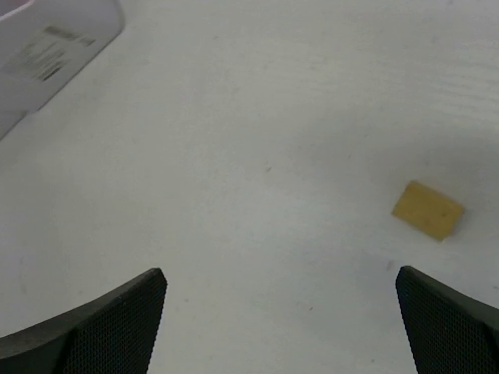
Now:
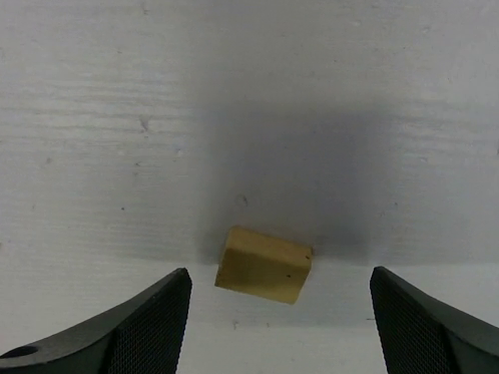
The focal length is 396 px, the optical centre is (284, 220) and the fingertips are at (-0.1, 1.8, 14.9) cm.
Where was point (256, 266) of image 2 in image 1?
[421, 205]
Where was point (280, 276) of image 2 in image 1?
[437, 214]
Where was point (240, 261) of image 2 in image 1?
[411, 200]
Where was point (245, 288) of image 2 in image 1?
[410, 220]
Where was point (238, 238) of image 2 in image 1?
[414, 186]
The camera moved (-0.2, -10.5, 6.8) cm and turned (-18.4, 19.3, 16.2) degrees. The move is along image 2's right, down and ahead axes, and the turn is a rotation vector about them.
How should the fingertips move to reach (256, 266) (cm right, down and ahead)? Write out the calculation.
Same point in image 1: (421, 205)
Lens distortion: small
With the camera's turn undone = (421, 205) rotated by (18.4, -19.3, -16.2) degrees = (260, 56)
Parallax in y = 56 - 266 = -210 px
Pixels from centre = 56 - 220 = -164 px
Depth = (focal length * move down - pixels from centre * move ahead) / parallax = (396 * (-10.5) - (-164) * 6.8) / (-210) = (-4158 - (-1115.2)) / (-210) = -3042.8 / (-210) = 14.5 cm
Right of the camera = (x - centre x) * depth / focal length = (256 - 284) * 14.5 / 396 = -1.0 cm
Down from the camera = (y - centre y) * depth / focal length = (266 - 220) * 14.5 / 396 = 1.7 cm
From the fingertips = (right, down, depth) - fingertips = (-1.0, 1.7, 14.5) - (-0.1, 1.8, 14.9) = (-0.9, -0.1, -0.4) cm
Between the fingers? yes
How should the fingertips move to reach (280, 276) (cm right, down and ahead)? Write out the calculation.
Same point in image 1: (437, 214)
Lens distortion: small
With the camera's turn undone = (437, 214) rotated by (18.4, -19.3, -16.2) degrees = (277, 62)
Parallax in y = 62 - 276 = -214 px
Pixels from centre = 62 - 220 = -158 px
Depth = (focal length * move down - pixels from centre * move ahead) / parallax = (396 * (-10.5) - (-158) * 6.8) / (-214) = (-4158 - (-1074.4)) / (-214) = -3083.6 / (-214) = 14.4 cm
Right of the camera = (x - centre x) * depth / focal length = (280 - 284) * 14.4 / 396 = -0.1 cm
Down from the camera = (y - centre y) * depth / focal length = (276 - 220) * 14.4 / 396 = 2.0 cm
From the fingertips = (right, down, depth) - fingertips = (-0.1, 2.0, 14.4) - (-0.1, 1.8, 14.9) = (0.0, 0.2, -0.5) cm
Between the fingers? yes
